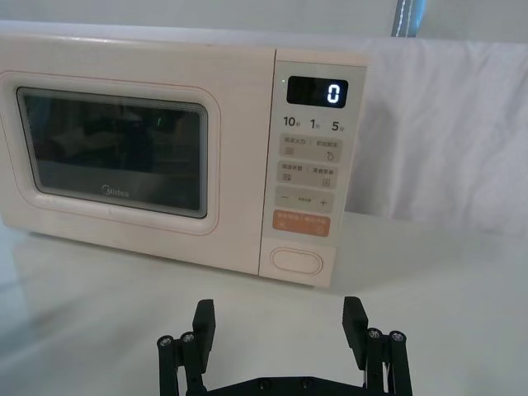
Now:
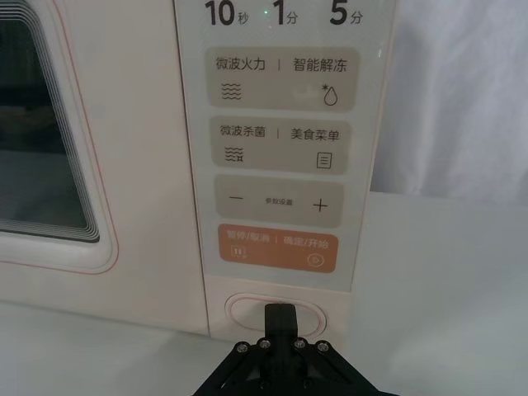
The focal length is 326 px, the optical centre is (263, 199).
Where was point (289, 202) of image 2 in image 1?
[309, 200]
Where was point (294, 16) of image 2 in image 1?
[318, 126]
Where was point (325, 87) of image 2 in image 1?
[328, 152]
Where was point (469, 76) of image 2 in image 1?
[424, 139]
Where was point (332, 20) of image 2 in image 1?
[332, 128]
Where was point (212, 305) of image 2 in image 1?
[263, 255]
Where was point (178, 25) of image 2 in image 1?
[271, 123]
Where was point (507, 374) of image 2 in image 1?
[417, 305]
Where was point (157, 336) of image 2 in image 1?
[225, 277]
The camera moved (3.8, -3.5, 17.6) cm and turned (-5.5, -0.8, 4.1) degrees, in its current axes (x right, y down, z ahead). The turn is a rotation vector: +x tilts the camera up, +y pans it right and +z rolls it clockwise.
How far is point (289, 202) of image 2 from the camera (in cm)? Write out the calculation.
Match in image 1: (309, 200)
Lens distortion: small
With the camera's turn undone = (309, 200) rotated by (5.5, 0.8, -4.1) degrees = (313, 165)
Disparity in y = 165 - 202 = -37 px
Pixels from centre = 165 - 199 = -34 px
Depth = (focal length · move down - pixels from centre · move ahead) / disparity = (326 · (-3.5) - (-34) · 17.6) / (-37) = (-1141 - (-598.4)) / (-37) = -542.6 / (-37) = 14.7 cm
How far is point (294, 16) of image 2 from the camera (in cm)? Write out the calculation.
Match in image 1: (318, 126)
Lens distortion: small
With the camera's turn undone = (318, 126) rotated by (5.5, 0.8, -4.1) degrees = (318, 88)
Disparity in y = 88 - 16 = 72 px
Pixels from centre = 88 - 199 = -111 px
Depth = (focal length · move down - pixels from centre · move ahead) / disparity = (326 · (-3.5) - (-111) · 17.6) / 72 = (-1141 - (-1953.6)) / 72 = 812.6 / 72 = 11.3 cm
